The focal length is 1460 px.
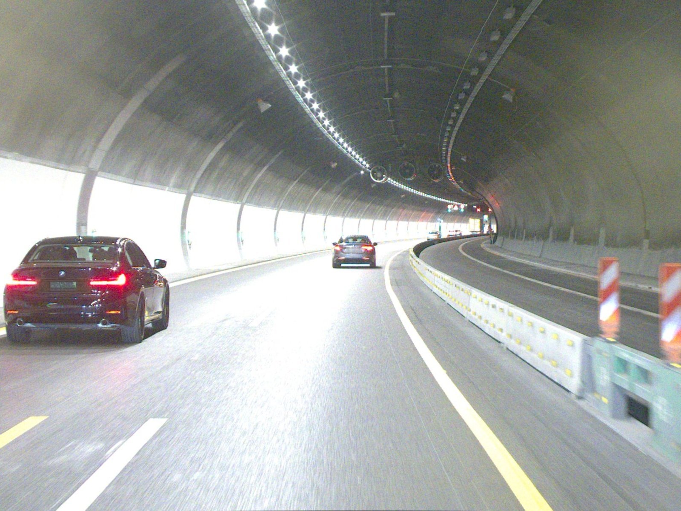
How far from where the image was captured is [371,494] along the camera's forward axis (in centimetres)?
854

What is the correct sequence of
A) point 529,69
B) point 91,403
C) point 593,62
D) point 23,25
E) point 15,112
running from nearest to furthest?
point 91,403 → point 23,25 → point 15,112 → point 593,62 → point 529,69

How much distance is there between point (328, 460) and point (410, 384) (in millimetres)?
4975

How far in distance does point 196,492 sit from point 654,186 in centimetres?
4154

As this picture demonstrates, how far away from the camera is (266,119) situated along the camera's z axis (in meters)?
59.8

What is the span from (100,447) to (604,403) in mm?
4663

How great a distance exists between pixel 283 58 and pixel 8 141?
19734 mm

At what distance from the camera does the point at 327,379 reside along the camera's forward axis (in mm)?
15279

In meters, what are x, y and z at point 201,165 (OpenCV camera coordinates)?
(-5.26, -3.36, 55.08)

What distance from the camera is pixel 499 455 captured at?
1014 cm

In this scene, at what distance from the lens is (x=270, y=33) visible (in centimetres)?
4087

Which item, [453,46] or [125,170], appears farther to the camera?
[453,46]

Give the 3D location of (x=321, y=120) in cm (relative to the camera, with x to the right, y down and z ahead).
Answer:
(-98, -682, 7419)

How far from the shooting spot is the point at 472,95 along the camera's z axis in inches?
2520

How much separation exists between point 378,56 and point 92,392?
42.5 metres

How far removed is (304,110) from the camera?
6558 centimetres

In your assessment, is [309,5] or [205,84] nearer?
[309,5]

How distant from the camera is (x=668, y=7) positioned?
31.9m

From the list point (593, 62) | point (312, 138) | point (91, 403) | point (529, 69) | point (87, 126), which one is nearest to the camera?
point (91, 403)

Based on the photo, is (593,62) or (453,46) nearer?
(593,62)

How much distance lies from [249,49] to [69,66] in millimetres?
14205

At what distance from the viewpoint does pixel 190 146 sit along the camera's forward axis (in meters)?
50.2

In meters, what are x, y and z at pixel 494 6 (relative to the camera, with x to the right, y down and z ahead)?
(4.32, -6.96, 40.99)
